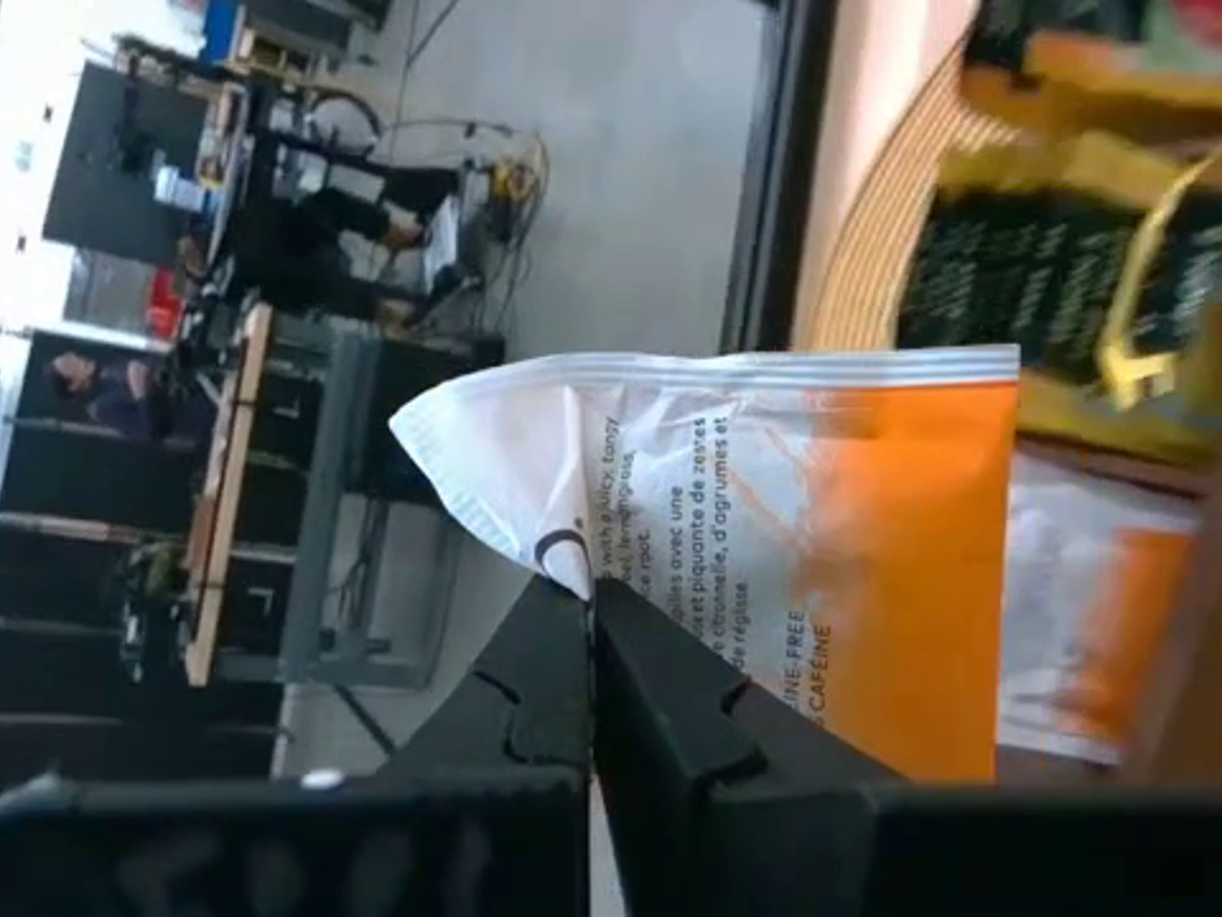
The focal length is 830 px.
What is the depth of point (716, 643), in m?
0.109
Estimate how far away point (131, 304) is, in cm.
372.9
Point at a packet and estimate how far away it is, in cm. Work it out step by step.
Position in the image: (1098, 556)
Edges: (1052, 753), (1107, 481)
Size in pixels = sqrt((1107 - 1052)**2 + (753 - 481)**2) = 278 px
Real size ~ 7.0 cm
Distance from the camera = focal length * real size / size in pixels = 830 * 7.0 / 278 = 20.9 cm
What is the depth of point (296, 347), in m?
2.602
